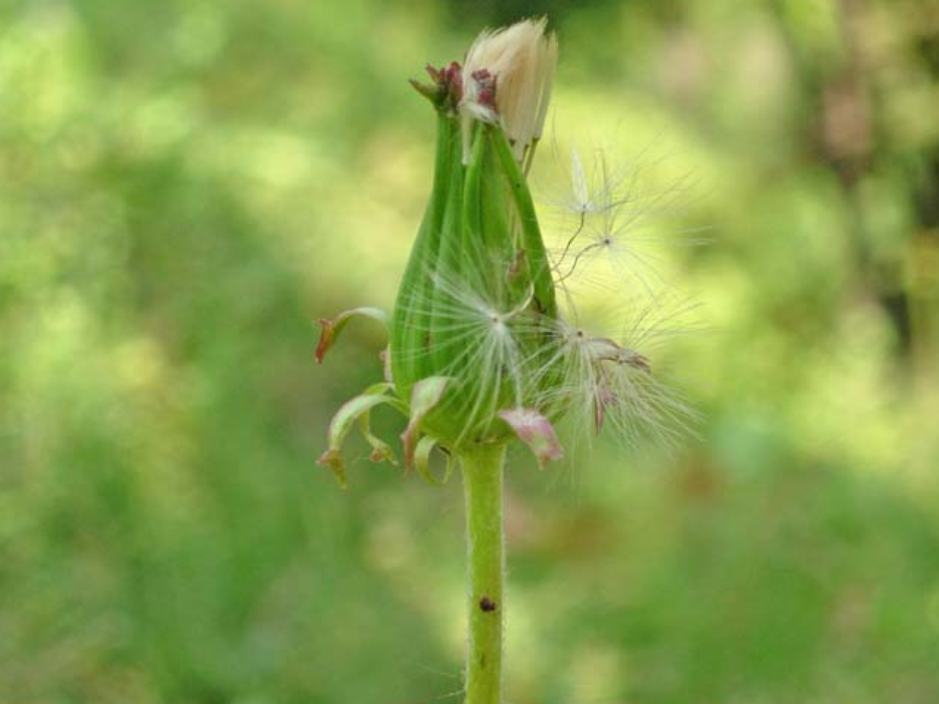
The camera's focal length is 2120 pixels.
What's the camera's distance to the green flower stem seen at (485, 573)? -> 143 millimeters from the camera.
Depth estimate for the dandelion plant seen at (493, 321), please. -> The depth is 139 millimeters.
How far is the green bud seen at (479, 248) away from the green flower stem seen at (485, 573)? -> Just about 22 millimeters.
Taking depth into account, what's the distance between pixel (493, 114) and the curled leaf seen at (349, 421)? -> 23 millimeters
How far do you reckon pixel (480, 434) is from the dandelion plant seen at (493, 321)? -> About 8 millimeters, straight-line.
Distance of pixel (480, 434) from the lens? -> It's roughly 141 millimeters from the lens.
